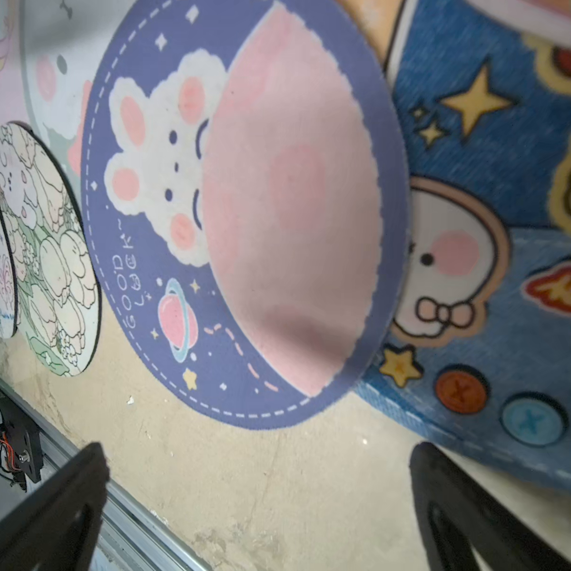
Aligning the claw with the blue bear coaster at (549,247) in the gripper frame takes 7.1 centimeters right and 6.0 centimeters up.
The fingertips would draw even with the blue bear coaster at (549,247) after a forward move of 1.2 centimeters.
